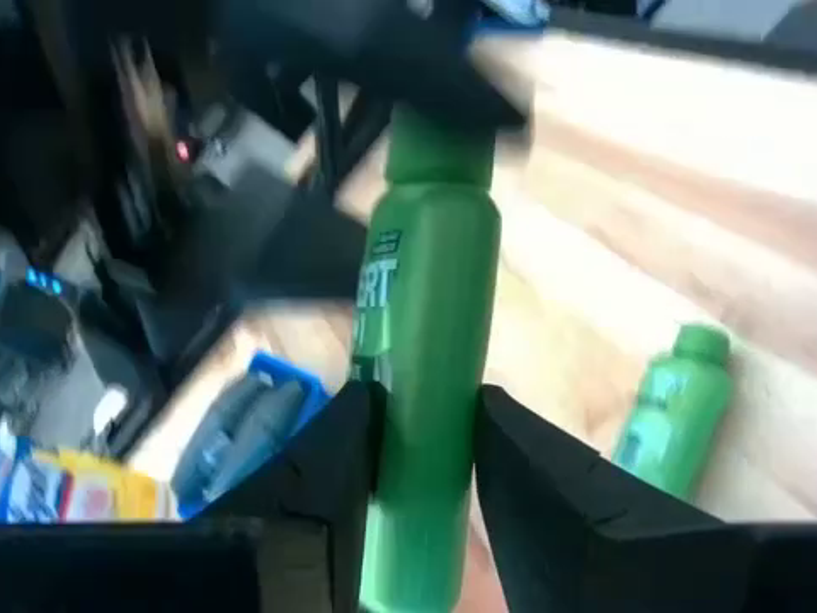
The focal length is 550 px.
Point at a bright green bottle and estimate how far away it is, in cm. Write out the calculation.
Pixel: (431, 246)
Edges: (353, 355), (482, 370)
Apparent size = √((482 − 353)² + (370 − 355)²) = 130 px
True size ≈ 2.4 cm
Depth = focal length × true size ÷ apparent size = 550 × 2.4 ÷ 130 = 10.2 cm
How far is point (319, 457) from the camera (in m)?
0.07
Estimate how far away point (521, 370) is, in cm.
36.0
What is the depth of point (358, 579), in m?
0.09
